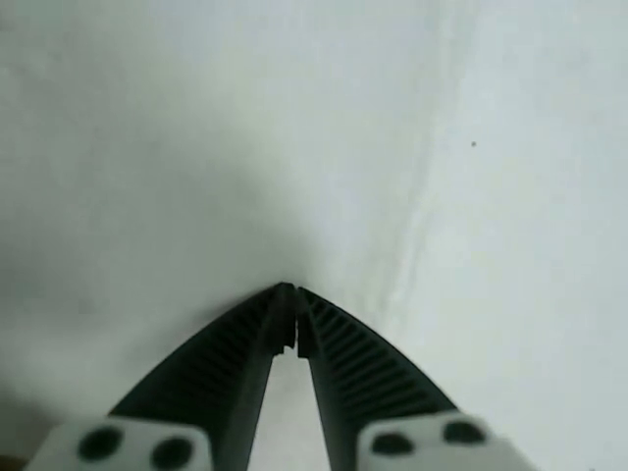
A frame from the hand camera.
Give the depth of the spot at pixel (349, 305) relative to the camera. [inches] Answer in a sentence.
The spot at pixel (349, 305) has a depth from the camera of 4.8 inches.
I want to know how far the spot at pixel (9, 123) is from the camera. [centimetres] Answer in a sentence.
The range from the camera to the spot at pixel (9, 123) is 9.9 centimetres.
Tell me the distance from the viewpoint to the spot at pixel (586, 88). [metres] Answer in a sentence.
The depth of the spot at pixel (586, 88) is 0.113 metres.
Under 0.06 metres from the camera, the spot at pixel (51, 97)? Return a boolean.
false
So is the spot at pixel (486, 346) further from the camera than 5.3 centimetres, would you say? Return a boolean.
true
